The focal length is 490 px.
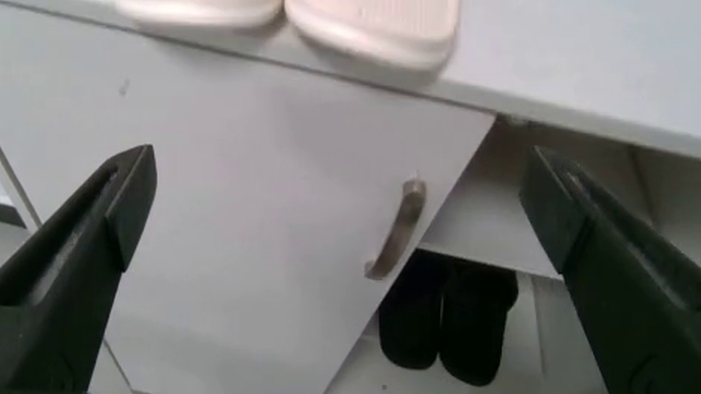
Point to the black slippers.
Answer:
(445, 321)

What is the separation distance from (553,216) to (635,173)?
374 millimetres

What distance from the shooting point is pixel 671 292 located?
0.09m

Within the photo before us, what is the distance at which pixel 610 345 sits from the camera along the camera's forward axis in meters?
0.09

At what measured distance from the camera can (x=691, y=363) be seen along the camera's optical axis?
74mm

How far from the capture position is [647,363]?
0.08 meters

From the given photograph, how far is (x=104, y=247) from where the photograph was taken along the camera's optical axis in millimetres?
91

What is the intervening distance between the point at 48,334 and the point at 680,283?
0.332 feet

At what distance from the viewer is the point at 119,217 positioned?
9.5cm

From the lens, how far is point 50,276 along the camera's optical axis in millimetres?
77

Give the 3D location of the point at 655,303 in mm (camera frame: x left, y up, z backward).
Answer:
(-47, -17, -81)

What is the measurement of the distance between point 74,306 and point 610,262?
9.4 cm

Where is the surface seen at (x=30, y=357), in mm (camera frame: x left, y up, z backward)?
(44, -22, -63)

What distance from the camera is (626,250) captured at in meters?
0.09
